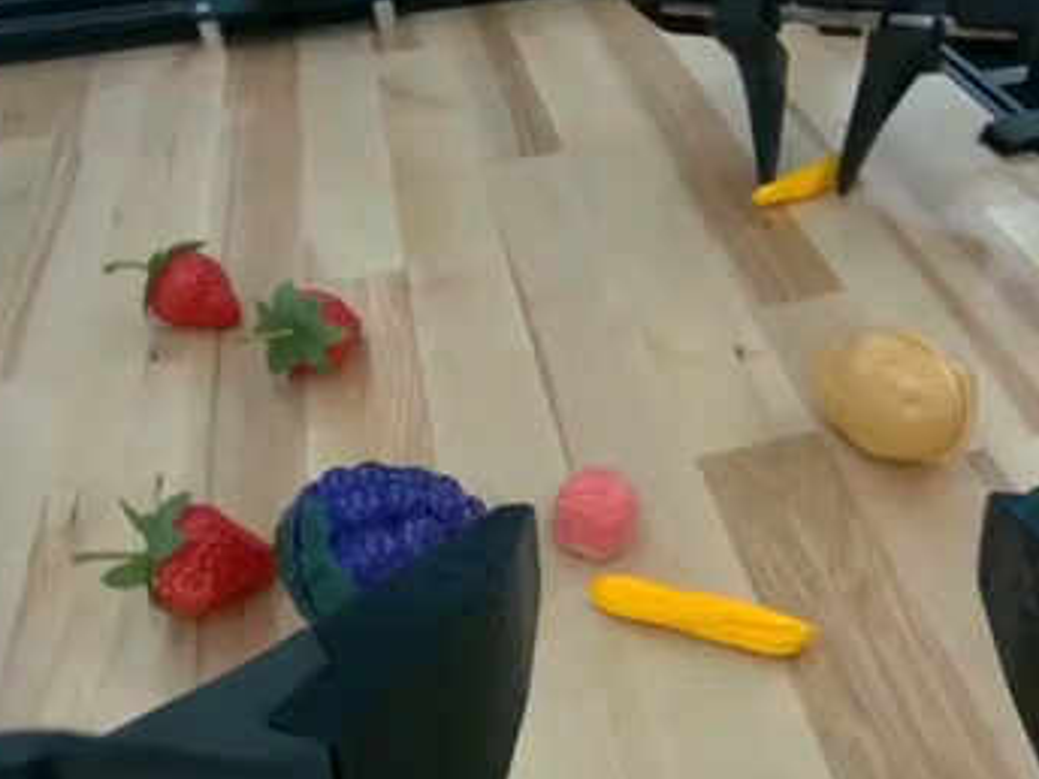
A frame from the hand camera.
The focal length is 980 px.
Measure the width of the pink ball @ (599, 502) from the image. In centimetres, please. Digits only. 2.7
From the camera, how far is the pink ball @ (599, 502), in centimetres? Digits only. 30.4
